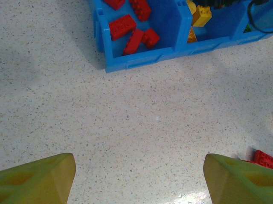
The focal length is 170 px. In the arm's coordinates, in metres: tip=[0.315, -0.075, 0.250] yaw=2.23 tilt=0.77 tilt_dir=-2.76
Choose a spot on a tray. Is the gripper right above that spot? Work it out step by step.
Tray: pixel (140, 59)
Going straight down, the gripper lands at: (107, 150)
Offset right in the picture ~ 0.052 m
Offset up in the picture ~ 0.171 m
Picture right, in the arm's axes = (cos(yaw), sin(yaw)) = (cos(2.23), sin(2.23)) = (-0.612, 0.790)
Picture up, in the arm's axes = (-sin(yaw), cos(yaw)) = (-0.790, -0.612)
Move = offset right * picture right + offset up * picture up = 0.052 * (-0.612, 0.790) + 0.171 * (-0.790, -0.612) = (-0.167, -0.064) m
Target = tip + move = (0.315, -0.075) + (-0.167, -0.064) = (0.148, -0.139) m
Length of the move = sqrt((-0.167)**2 + (-0.064)**2) = 0.179 m
Lined up (within 0.02 m)? 0.179 >= 0.02, so no
